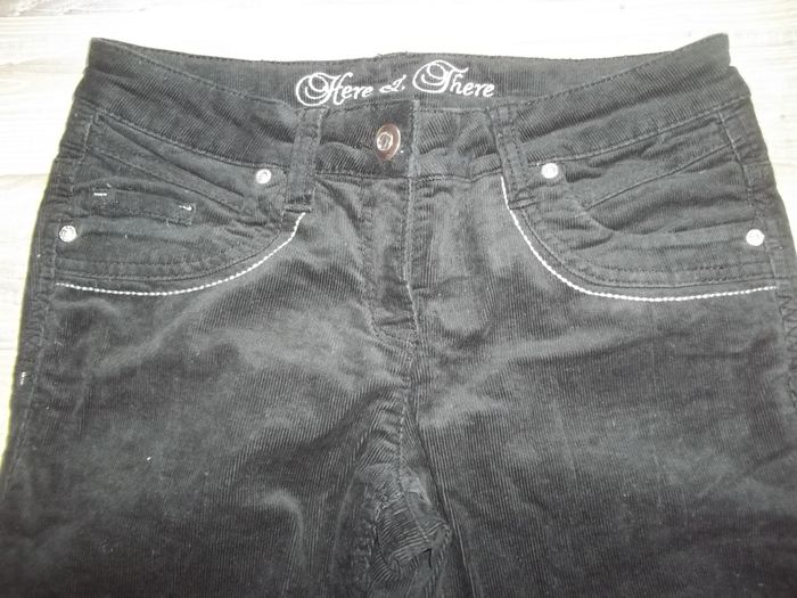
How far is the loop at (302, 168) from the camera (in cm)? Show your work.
Endpoints: (310, 108), (297, 213)
Real size: about 5.8 cm
Apparent size = sqrt((310 - 297)^2 + (213 - 108)^2) = 106 px
Focal length: about 740 px
Distance from the camera = focal length * real size / apparent size = 740 * 5.8 / 106 = 40.5 cm
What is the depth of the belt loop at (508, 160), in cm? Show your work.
Endpoints: (504, 104), (524, 201)
Real size: about 5.4 cm
Apparent size = sqrt((524 - 504)^2 + (201 - 104)^2) = 99 px
Distance from the camera = focal length * real size / apparent size = 740 * 5.4 / 99 = 40.4 cm
